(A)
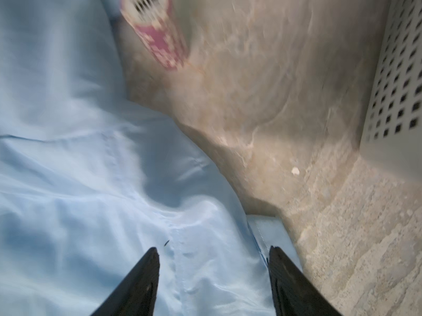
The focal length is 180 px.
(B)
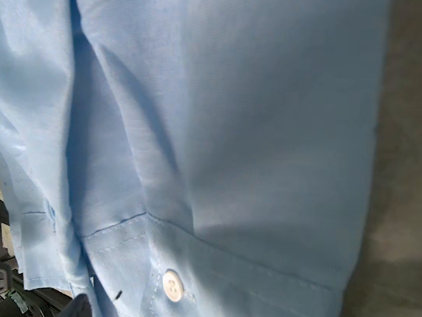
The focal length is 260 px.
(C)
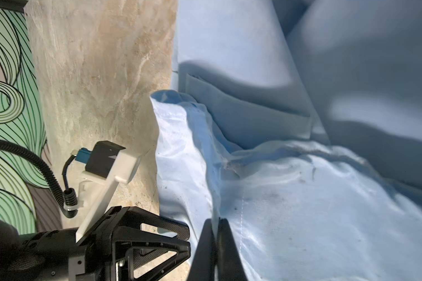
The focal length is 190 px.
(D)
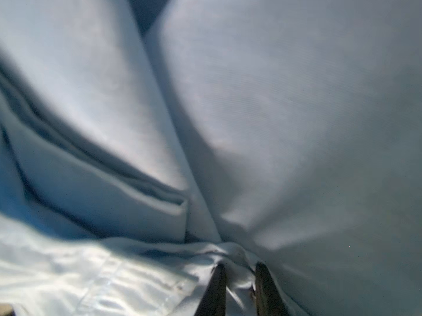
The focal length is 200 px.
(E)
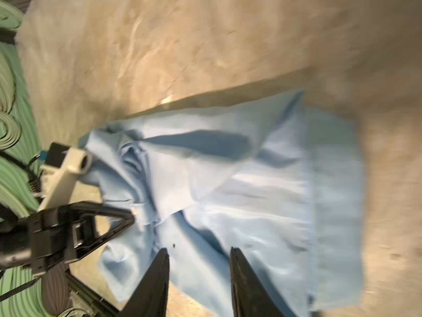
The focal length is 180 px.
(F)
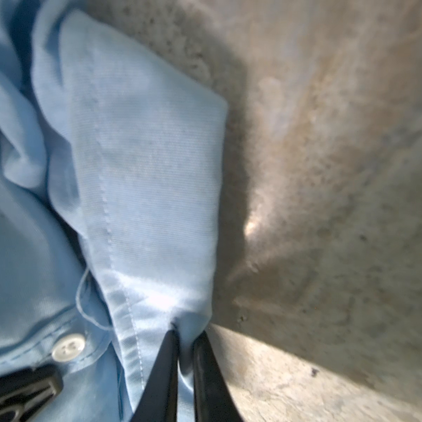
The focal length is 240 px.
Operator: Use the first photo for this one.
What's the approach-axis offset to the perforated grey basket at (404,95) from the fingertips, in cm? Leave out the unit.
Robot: 7
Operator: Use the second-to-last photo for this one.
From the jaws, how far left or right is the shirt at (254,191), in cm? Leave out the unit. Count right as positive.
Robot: 5
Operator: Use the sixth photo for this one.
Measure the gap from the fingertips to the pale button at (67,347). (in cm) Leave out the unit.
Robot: 4
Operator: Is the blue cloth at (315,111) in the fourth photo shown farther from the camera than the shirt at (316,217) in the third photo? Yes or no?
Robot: no
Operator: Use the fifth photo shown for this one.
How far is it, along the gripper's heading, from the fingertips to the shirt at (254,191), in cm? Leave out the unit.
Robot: 7
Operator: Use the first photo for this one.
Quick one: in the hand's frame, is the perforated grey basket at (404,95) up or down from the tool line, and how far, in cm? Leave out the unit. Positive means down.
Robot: -7
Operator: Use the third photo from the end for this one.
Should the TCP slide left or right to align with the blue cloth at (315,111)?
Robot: right
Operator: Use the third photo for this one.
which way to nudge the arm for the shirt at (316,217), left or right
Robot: right
